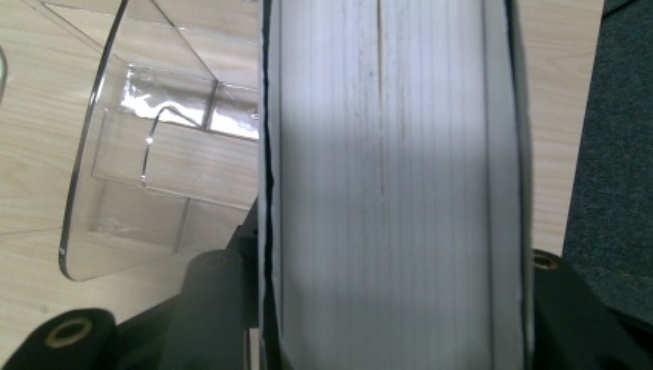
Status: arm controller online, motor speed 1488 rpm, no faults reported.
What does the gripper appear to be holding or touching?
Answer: A thick book
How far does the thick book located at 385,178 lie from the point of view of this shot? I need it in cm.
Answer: 6.0
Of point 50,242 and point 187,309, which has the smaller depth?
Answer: point 187,309
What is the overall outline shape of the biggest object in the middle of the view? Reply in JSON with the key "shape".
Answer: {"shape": "rectangular"}
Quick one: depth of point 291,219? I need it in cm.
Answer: 6.2
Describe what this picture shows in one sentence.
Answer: A thick book seen from its page edges is between dark gripper parts above a light wooden table, with a clear plastic holder to the left and dark carpet to the right.
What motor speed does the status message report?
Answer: 1488 rpm
